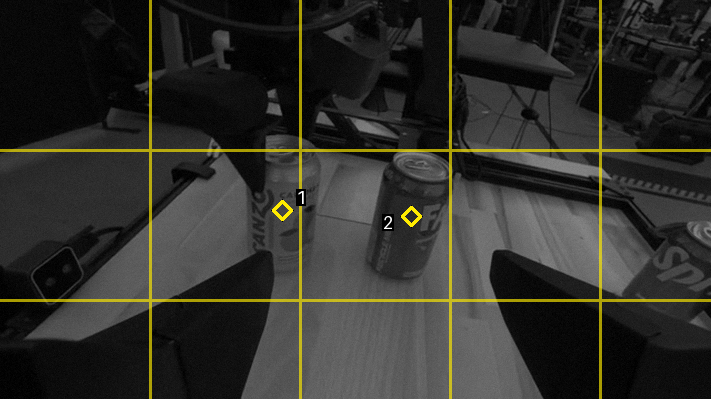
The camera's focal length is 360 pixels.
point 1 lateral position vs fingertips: 7.0cm to the left
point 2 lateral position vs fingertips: 4.0cm to the right
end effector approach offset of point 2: 19.6cm
